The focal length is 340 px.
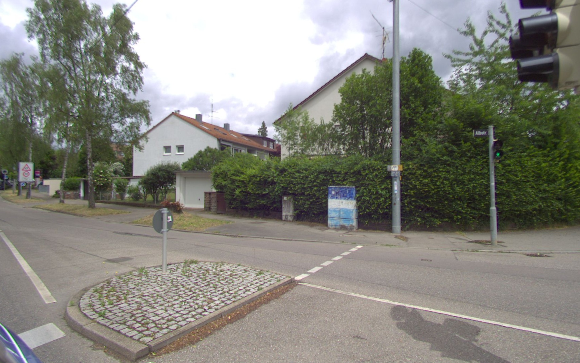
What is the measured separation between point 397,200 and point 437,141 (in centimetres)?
268

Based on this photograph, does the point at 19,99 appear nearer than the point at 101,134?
No

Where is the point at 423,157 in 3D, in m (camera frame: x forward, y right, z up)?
(13.40, 5.23, 0.92)

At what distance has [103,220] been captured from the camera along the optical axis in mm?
17396

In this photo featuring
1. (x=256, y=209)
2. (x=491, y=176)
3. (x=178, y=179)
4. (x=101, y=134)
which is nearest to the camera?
(x=491, y=176)

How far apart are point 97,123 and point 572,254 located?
74.7 feet

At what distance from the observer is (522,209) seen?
40.3 feet

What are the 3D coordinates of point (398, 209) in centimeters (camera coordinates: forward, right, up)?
(1240, 392, -100)

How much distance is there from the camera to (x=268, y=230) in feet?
41.5

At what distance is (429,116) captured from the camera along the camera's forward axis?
12.8 m

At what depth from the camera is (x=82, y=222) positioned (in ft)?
53.2

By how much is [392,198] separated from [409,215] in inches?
35.9

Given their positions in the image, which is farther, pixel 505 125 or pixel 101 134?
pixel 101 134

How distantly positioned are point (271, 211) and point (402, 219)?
6.28 meters

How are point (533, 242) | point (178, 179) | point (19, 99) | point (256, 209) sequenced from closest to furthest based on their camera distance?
point (533, 242) → point (256, 209) → point (178, 179) → point (19, 99)

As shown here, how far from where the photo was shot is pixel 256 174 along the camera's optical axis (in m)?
16.5

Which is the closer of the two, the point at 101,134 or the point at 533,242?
the point at 533,242

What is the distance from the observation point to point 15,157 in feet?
118

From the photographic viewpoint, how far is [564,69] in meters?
2.31

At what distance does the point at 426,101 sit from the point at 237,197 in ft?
32.1

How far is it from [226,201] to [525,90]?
14.7m

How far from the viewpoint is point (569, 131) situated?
500 inches

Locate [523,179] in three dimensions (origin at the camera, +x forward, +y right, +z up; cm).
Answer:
(1196, 810, 7)
